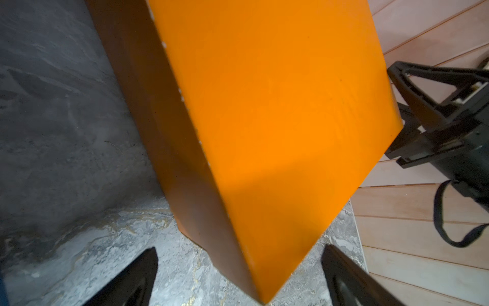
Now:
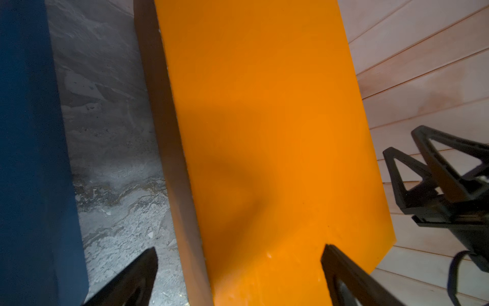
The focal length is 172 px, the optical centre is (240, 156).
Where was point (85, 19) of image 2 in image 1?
out of view
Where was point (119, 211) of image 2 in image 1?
[56, 267]
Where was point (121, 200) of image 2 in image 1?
[58, 251]
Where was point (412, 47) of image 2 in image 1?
[432, 29]
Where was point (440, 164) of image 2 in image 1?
moved
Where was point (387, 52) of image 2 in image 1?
[401, 37]
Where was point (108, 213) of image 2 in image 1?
[36, 274]
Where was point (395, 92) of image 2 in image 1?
hidden
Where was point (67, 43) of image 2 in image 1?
out of view
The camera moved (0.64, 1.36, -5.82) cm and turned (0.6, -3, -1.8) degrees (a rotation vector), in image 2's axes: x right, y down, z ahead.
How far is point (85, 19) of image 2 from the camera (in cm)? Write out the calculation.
In image 1: out of view, so can't triangulate
Estimated depth ≈ 18.4 cm
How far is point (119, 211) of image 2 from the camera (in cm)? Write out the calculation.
In image 1: (56, 267)
Lens distortion: small, but non-square pixels can throw off triangulation
Estimated depth ≈ 17.6 cm
